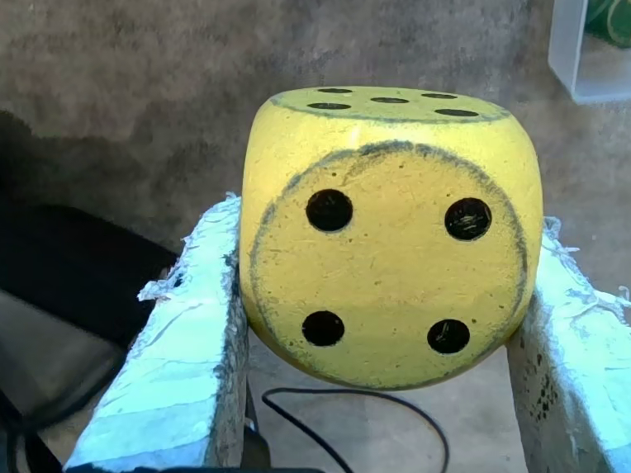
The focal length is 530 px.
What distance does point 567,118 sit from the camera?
20.39 inches

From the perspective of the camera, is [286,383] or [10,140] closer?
[10,140]

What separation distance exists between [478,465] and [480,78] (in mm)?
563

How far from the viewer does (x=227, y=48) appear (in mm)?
479

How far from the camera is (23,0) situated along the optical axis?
1.497ft

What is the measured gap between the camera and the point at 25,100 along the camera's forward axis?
1.624ft

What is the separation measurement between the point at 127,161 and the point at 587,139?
0.46m

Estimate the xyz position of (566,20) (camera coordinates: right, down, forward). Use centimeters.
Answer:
(21.2, -18.3, 44.8)

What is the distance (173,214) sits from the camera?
55.6 centimetres

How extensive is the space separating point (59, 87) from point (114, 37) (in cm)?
7.2

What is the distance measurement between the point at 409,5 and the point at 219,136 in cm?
20.9

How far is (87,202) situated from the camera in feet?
1.79

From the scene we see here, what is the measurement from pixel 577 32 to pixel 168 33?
346 mm

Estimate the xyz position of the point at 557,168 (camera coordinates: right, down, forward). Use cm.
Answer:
(24.9, -6.9, 54.3)

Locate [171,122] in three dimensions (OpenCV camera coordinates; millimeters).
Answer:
(-135, -107, 508)

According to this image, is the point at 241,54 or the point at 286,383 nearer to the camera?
the point at 241,54

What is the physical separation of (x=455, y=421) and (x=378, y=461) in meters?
0.13

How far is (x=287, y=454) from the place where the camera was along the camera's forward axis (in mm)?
761

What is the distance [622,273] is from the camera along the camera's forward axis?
0.61 m

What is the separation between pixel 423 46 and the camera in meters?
0.48
